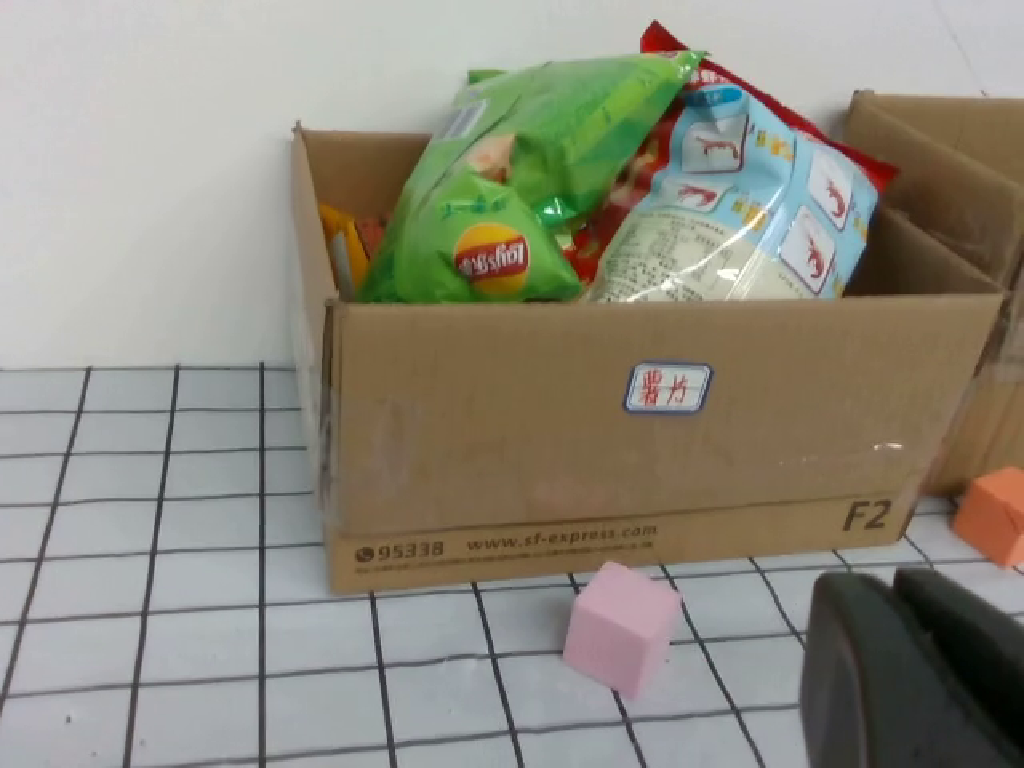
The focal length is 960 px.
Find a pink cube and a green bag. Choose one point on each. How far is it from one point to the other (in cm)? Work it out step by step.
Pink cube: pixel (623, 629), depth: about 39.6 cm
Green bag: pixel (498, 192), depth: about 39.5 cm
Gap in the image plane: about 18.6 cm
Depth gap = 39.6 - 39.5 = 0.1 cm
Straight-line distance = sqrt(gap in the image plane^2 + depth gap^2) = sqrt(18.6^2 + 0.1^2) = 18.6 cm
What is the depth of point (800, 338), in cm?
41.6
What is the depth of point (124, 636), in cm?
41.0
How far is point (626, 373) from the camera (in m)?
0.40
